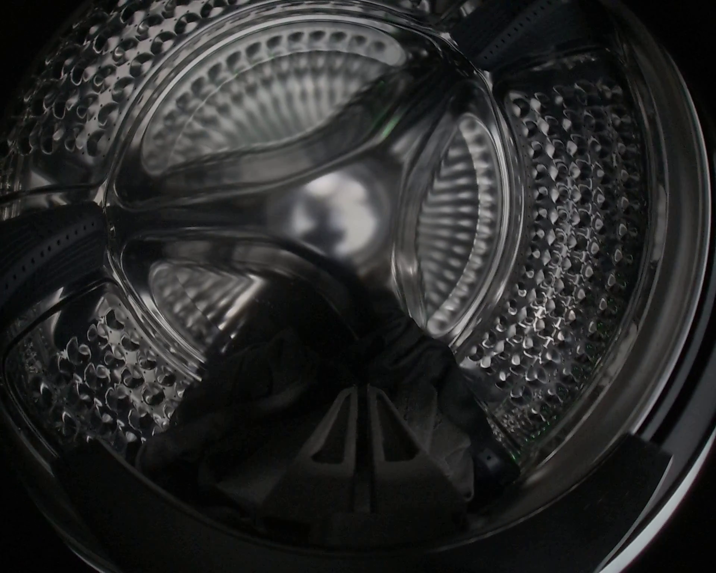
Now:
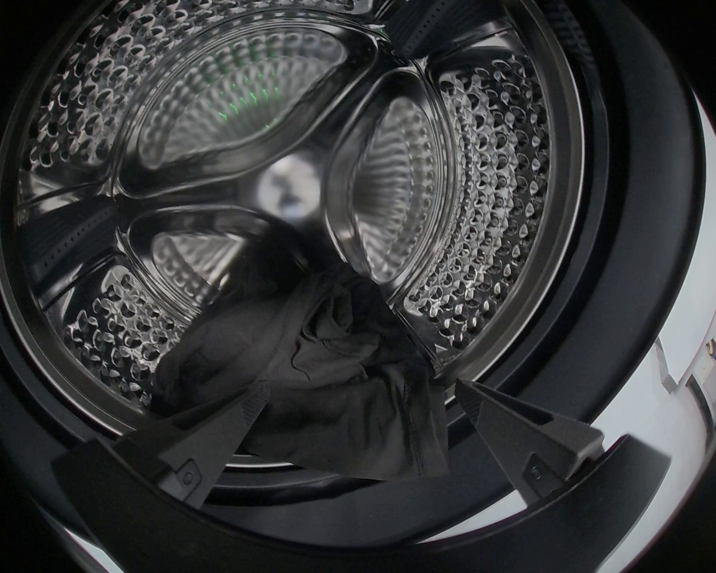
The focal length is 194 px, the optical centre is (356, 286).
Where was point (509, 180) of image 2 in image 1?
[593, 220]
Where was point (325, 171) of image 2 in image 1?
[392, 196]
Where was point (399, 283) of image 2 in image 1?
[457, 336]
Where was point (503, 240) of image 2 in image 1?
[587, 291]
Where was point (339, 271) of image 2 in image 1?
[399, 331]
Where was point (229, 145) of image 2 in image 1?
[260, 147]
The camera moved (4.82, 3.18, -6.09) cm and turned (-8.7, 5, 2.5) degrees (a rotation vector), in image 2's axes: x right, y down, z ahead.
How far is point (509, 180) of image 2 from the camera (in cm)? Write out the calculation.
Same point in image 1: (593, 220)
Lens distortion: too large to triangulate
Depth by eye ~ 18.3 cm
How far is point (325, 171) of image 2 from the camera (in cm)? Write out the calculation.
Same point in image 1: (392, 196)
Lens distortion: too large to triangulate
Depth by eye ~ 19.6 cm
